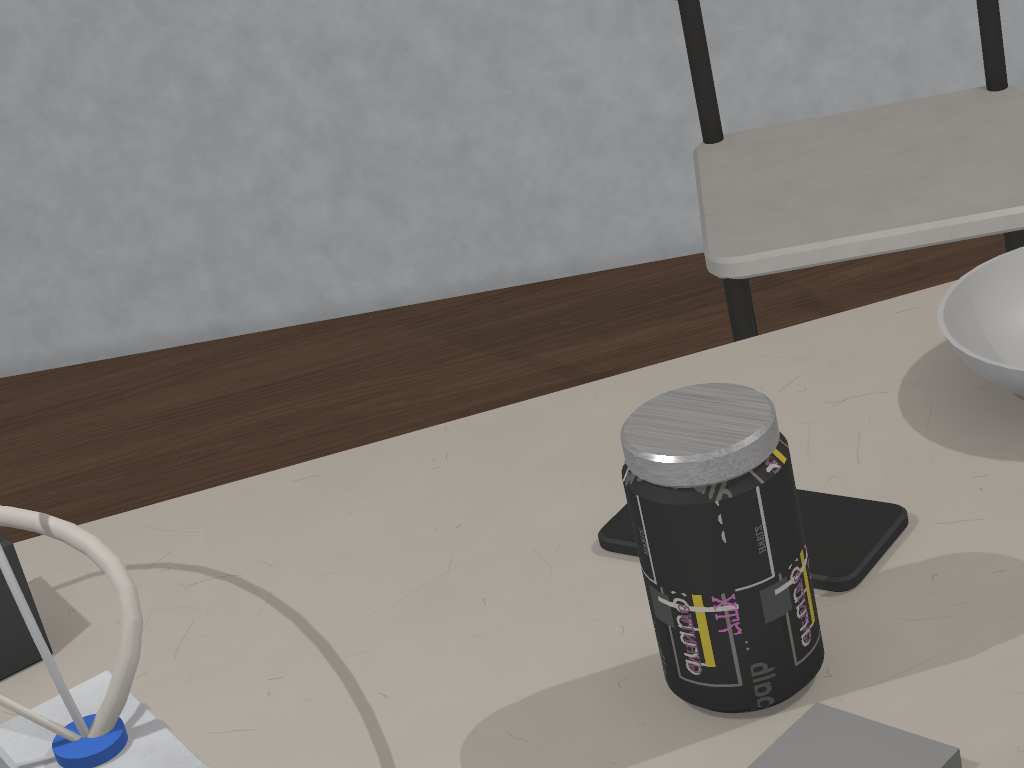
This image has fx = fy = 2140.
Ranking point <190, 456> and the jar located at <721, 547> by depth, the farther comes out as point <190, 456>.
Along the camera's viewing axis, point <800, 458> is 110.0 cm out.
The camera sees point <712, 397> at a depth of 90.1 cm.
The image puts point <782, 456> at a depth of 88.2 cm.
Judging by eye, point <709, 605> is 88.8 cm from the camera.
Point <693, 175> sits 363.8 cm from the camera.
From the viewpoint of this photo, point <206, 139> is 363.8 cm away.
